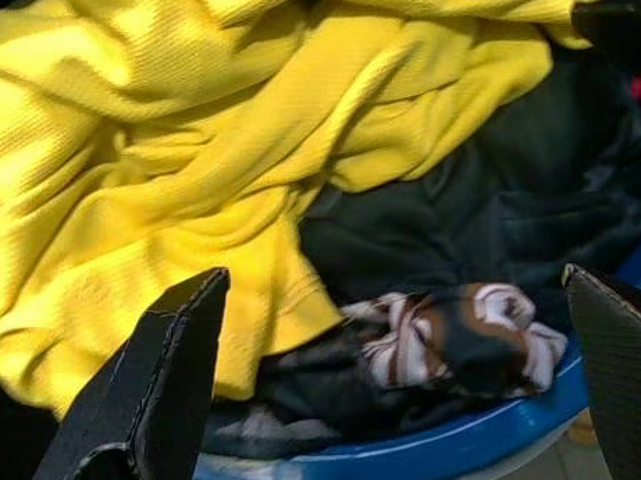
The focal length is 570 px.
Input: which of the point at x=555, y=107 and the point at x=86, y=48 does the camera see from farther away
Output: The point at x=555, y=107 lies farther out.
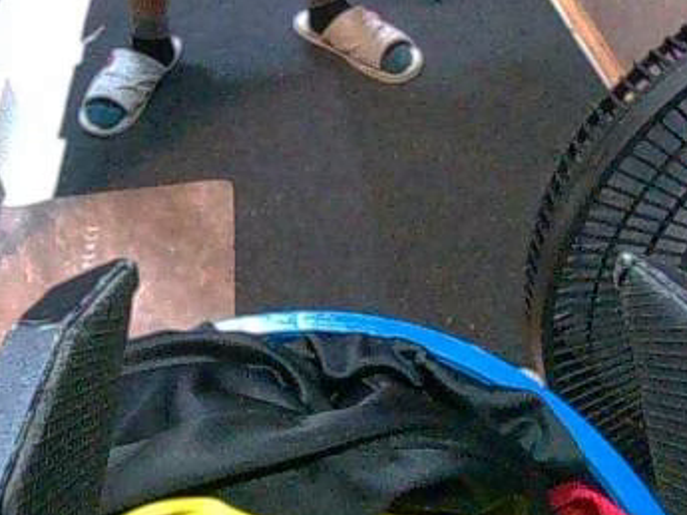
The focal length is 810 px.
Input: which of the point at x=626, y=156 and the point at x=377, y=24 does the camera see from farther away
Output: The point at x=377, y=24 lies farther out.
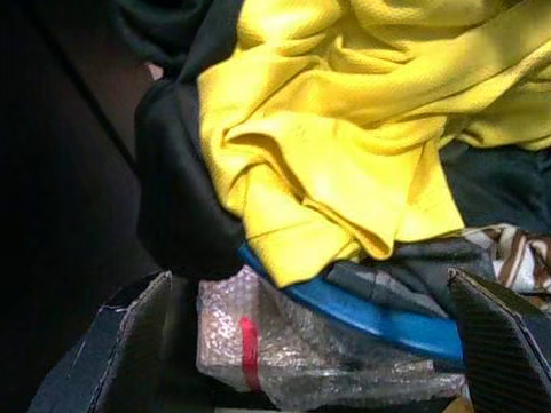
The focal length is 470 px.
Input: which of the point at x=527, y=380 and the point at x=364, y=117 does the camera see from farther away
Output: The point at x=364, y=117 lies farther out.
